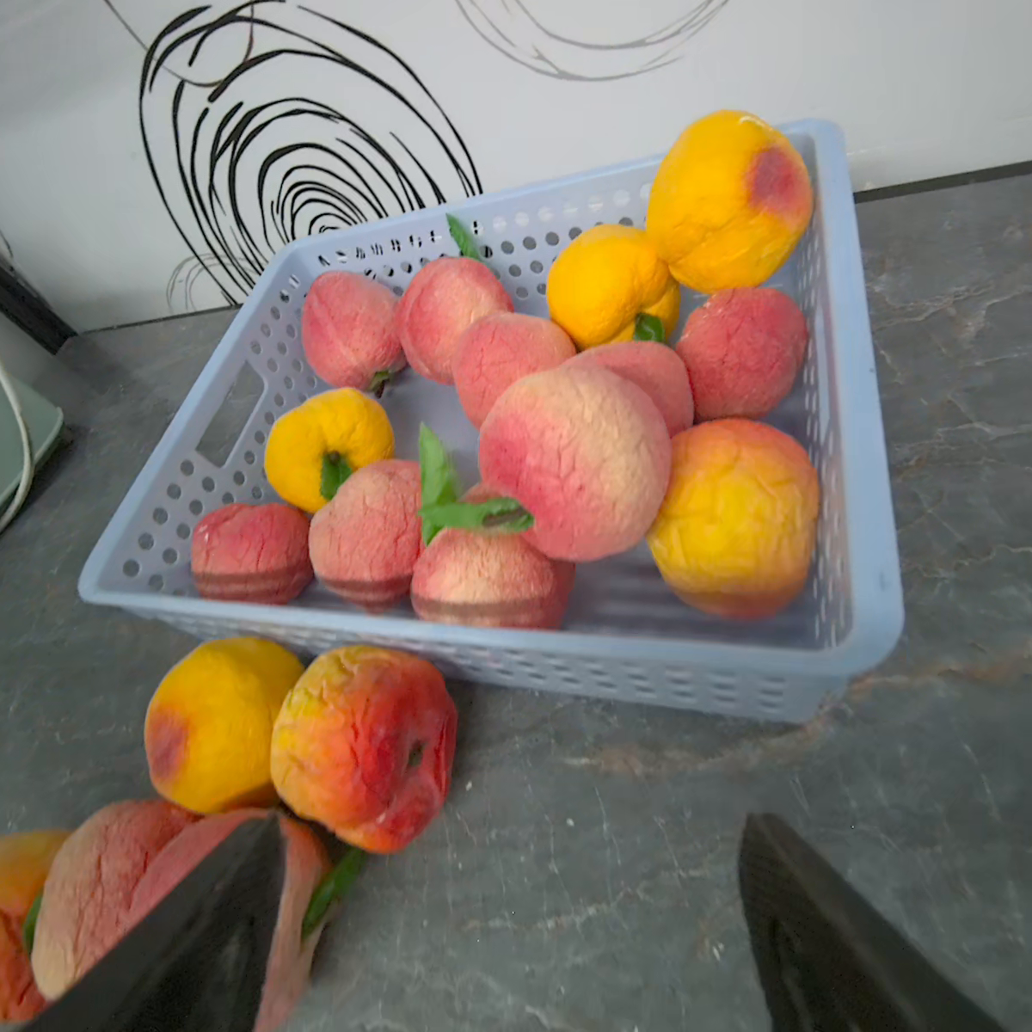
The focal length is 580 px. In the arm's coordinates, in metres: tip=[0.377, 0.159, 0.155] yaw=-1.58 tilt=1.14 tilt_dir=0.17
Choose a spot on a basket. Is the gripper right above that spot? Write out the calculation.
Basket: at (634, 647)
Where the gripper would land: (657, 915)
Error right in the image ≈ 0.014 m, ignoring height (the point only appears left of the landing spot because of the viewpoint)
Error up in the image ≈ 0.058 m
Image right, in the arm's axes = (cos(yaw), sin(yaw)) = (cos(-1.58), sin(-1.58)) = (-0.009, -1.000)
Image up, in the arm's axes = (-sin(yaw), cos(yaw)) = (1.000, -0.009)
Move = error right × image right + error up × image up = 0.014 × (-0.009, -1.000) + 0.058 × (1.000, -0.009) = (0.058, -0.015) m
New position = tip + move = (0.377, 0.159) + (0.058, -0.015) = (0.435, 0.144) m
Distance to move = √(0.058² + (-0.015)²) = 0.060 m
Lined up (within 0.02 m)? 0.060 ≥ 0.02, so no
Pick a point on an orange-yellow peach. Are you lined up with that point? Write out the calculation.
Orange-yellow peach: at (365, 725)
Where the gripper would land: (657, 915)
Error right in the image ≈ -0.085 m
Error up in the image ≈ 0.050 m
Image right, in the arm's axes = (cos(yaw), sin(yaw)) = (cos(-1.58), sin(-1.58)) = (-0.009, -1.000)
Image up, in the arm's axes = (-sin(yaw), cos(yaw)) = (1.000, -0.009)
Move = error right × image right + error up × image up = -0.085 × (-0.009, -1.000) + 0.050 × (1.000, -0.009) = (0.051, 0.085) m
New position = tip + move = (0.377, 0.159) + (0.051, 0.085) = (0.428, 0.244) m
Distance to move = √(0.051² + 0.085²) = 0.099 m
Lined up (within 0.02 m)? 0.099 ≥ 0.02, so no
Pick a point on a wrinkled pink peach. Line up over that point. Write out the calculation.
Wrinkled pink peach: at (456, 291)
Where the gripper would land: (657, 915)
Error right in the image ≈ -0.064 m
Error up in the image ≈ 0.275 m
Image right, in the arm's axes = (cos(yaw), sin(yaw)) = (cos(-1.58), sin(-1.58)) = (-0.009, -1.000)
Image up, in the arm's axes = (-sin(yaw), cos(yaw)) = (1.000, -0.009)
Move = error right × image right + error up × image up = -0.064 × (-0.009, -1.000) + 0.275 × (1.000, -0.009) = (0.276, 0.062) m
New position = tip + move = (0.377, 0.159) + (0.276, 0.062) = (0.653, 0.221) m
Distance to move = √(0.276² + 0.062²) = 0.283 m
Lined up before the move (within 0.02 m)? 0.283 ≥ 0.02, so no
